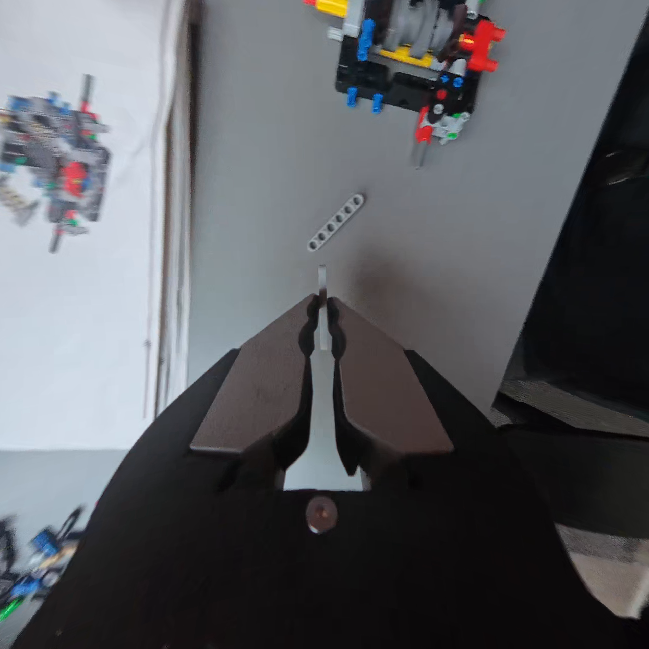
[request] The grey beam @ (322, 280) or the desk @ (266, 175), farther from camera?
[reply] The desk is more distant.
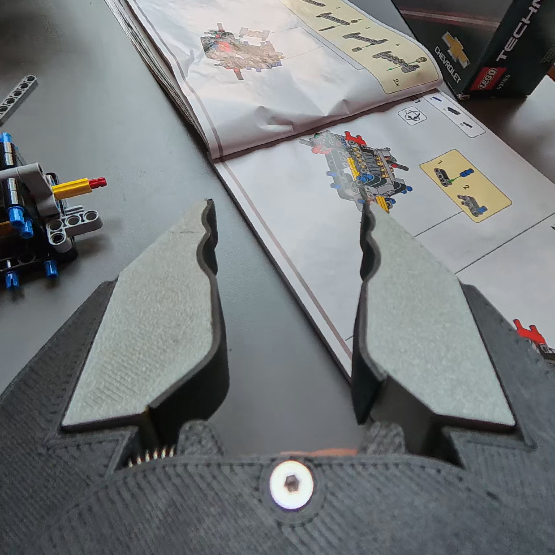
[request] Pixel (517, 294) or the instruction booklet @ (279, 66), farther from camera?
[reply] The instruction booklet @ (279, 66) is more distant.
